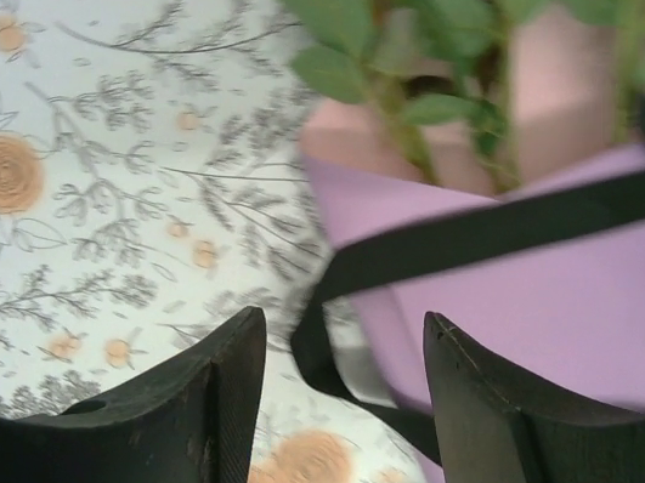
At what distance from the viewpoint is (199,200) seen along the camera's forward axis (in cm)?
24.5

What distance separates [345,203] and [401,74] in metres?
0.062

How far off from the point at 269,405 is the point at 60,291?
0.123 meters

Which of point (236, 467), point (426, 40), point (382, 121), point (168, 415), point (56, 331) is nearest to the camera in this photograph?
point (168, 415)

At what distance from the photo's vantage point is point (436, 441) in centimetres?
22.2

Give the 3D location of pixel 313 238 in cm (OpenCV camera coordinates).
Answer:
(-0.4, -0.1, 24.6)

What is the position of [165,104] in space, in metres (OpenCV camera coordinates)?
(-0.078, -0.068, 0.242)

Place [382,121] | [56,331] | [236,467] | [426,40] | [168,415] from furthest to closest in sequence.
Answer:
[56,331], [382,121], [426,40], [236,467], [168,415]

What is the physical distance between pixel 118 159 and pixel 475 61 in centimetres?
17.7

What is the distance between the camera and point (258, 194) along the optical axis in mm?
245

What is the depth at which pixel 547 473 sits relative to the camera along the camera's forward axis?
0.056 meters

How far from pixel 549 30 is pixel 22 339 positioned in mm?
308

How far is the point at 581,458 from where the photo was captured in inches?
1.87

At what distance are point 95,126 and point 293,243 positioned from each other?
0.114 metres

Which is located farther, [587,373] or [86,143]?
[86,143]

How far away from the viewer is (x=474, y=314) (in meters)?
0.216

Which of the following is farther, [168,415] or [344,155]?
[344,155]

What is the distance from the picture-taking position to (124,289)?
0.813 feet

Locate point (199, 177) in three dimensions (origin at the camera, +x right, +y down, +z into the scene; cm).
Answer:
(-6.2, -3.2, 24.4)

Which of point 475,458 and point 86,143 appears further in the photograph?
point 86,143

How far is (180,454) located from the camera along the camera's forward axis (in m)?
0.075

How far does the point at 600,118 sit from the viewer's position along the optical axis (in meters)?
0.228

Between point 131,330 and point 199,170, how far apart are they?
91 millimetres
